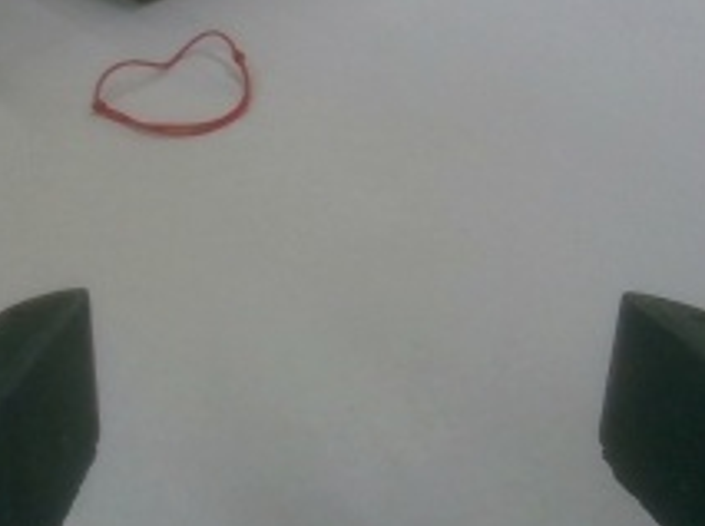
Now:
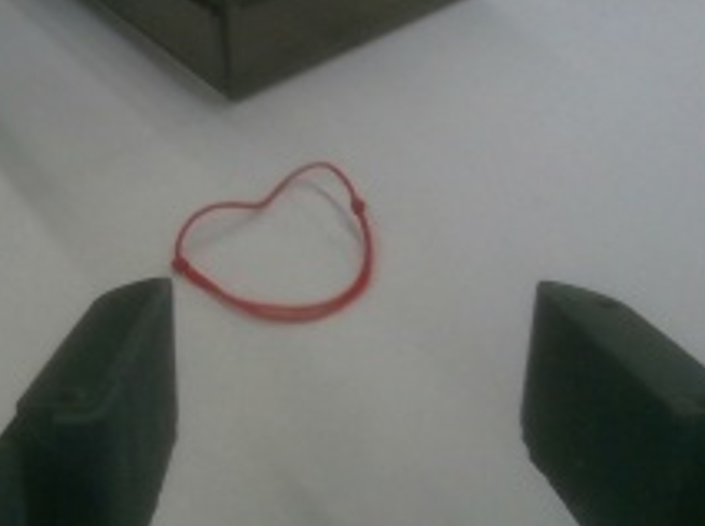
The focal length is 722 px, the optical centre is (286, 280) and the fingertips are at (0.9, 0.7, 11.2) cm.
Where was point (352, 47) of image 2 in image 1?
out of view
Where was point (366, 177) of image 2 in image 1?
[250, 43]
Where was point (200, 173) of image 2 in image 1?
[116, 50]
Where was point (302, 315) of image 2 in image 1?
[197, 130]
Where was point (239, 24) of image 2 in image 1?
out of view
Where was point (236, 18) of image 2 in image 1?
out of view
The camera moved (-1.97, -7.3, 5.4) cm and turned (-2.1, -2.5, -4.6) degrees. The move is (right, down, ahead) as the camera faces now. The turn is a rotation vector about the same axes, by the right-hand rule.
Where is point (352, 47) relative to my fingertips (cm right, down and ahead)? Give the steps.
Same point in image 1: out of view, so can't triangulate
Depth by eye ≈ 28.3 cm
Right of the camera = (x − centre x) × depth / focal length = (352 − 286) × 28.3 / 722 = 2.6 cm
Down from the camera = (y − centre y) × depth / focal length = (47 − 280) × 28.3 / 722 = -9.1 cm
Offset = (right, down, depth) − fingertips = (2.6, -9.1, 28.3) − (0.9, 0.7, 11.2) = (1.7, -9.8, 17.1) cm
Is that point where the fingertips would close? no
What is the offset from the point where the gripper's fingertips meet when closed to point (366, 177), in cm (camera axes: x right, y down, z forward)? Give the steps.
Same point in image 1: (250, 43)
Lens distortion: small
Without the rotation = (250, 43) rotated by (2.1, 2.5, 4.6) degrees = (302, 13)
Parallax in y = 13 − 177 = -164 px
Pixels from centre = 13 − 280 = -267 px
Depth = (focal length × move down − pixels from centre × move ahead) / parallax = (722 × (-7.3) − (-267) × 5.4) / (-164) = (-5270.6 − (-1441.8)) / (-164) = -3828.8 / (-164) = 23.3 cm
Right of the camera = (x − centre x) × depth / focal length = (366 − 286) × 23.3 / 722 = 2.6 cm
Down from the camera = (y − centre y) × depth / focal length = (177 − 280) × 23.3 / 722 = -3.3 cm
Offset = (right, down, depth) − fingertips = (2.6, -3.3, 23.3) − (0.9, 0.7, 11.2) = (1.7, -4.0, 12.1) cm
Is that point where the fingertips would close? no
